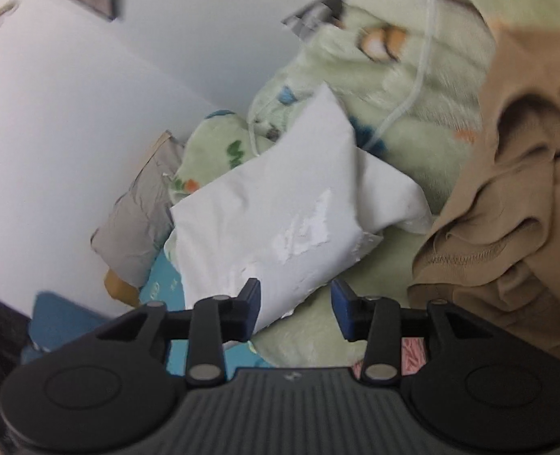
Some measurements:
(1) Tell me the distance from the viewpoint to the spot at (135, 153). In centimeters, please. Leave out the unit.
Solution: 134.0
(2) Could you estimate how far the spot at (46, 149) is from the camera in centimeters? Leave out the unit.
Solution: 111.4
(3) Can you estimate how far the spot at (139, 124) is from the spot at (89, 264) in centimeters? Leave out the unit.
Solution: 76.6
